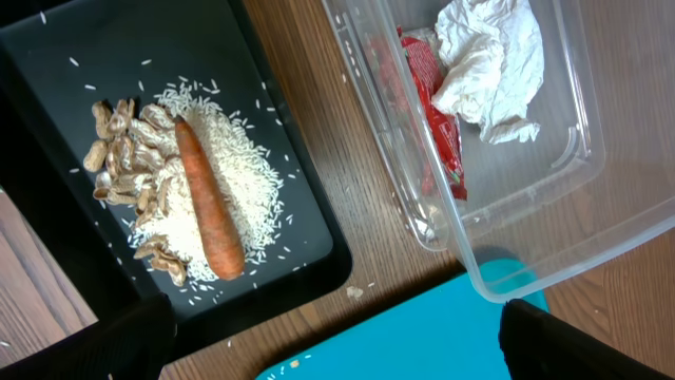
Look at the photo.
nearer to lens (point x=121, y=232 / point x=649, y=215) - Point x=649, y=215
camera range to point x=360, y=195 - 29 cm
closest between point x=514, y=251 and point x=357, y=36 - Point x=357, y=36
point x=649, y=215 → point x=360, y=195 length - 20 cm
